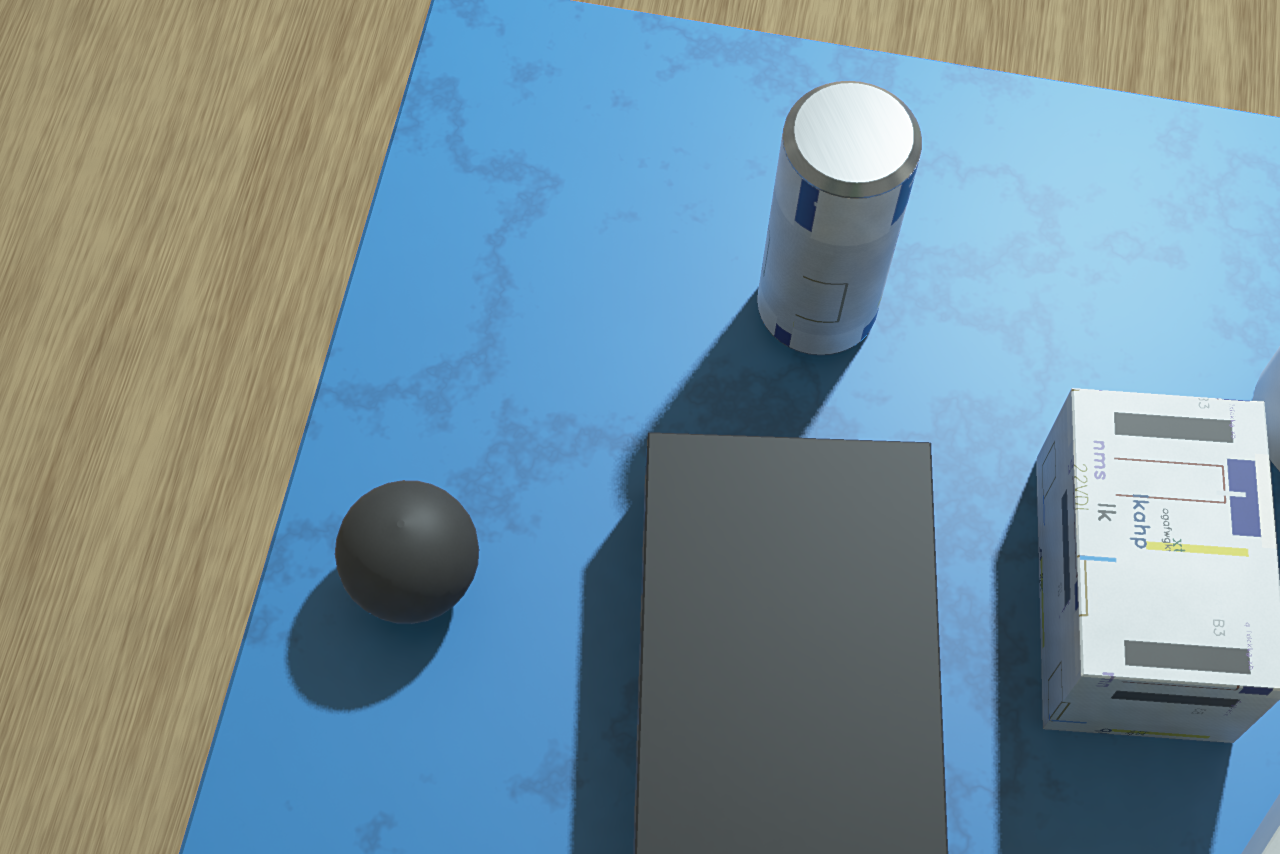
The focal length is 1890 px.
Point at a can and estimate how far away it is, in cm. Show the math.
Location: (836, 214)
Edges: (772, 202), (898, 233)
Size in pixels = √((898 - 772)² + (233 - 202)²) = 130 px
Real size ≈ 5.1 cm
Depth = focal length × real size / size in pixels = 1890 × 5.1 / 130 = 74.1 cm
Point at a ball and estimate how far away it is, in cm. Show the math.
Location: (407, 551)
Edges: (335, 552), (478, 552)
Size in pixels = 478 - 335 = 143 px
Real size ≈ 5.5 cm
Depth = focal length × real size / size in pixels = 1890 × 5.5 / 143 = 72.7 cm
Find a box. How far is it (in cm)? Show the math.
Location: (1157, 567)
Edges: (1154, 394), (1163, 737)
Size in pixels = √((1163 - 1154)² + (737 - 394)²) = 343 px
Real size ≈ 13.5 cm
Depth = focal length × real size / size in pixels = 1890 × 13.5 / 343 = 74.4 cm
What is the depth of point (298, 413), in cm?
174.0
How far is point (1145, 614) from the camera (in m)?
0.70
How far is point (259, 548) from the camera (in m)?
1.68
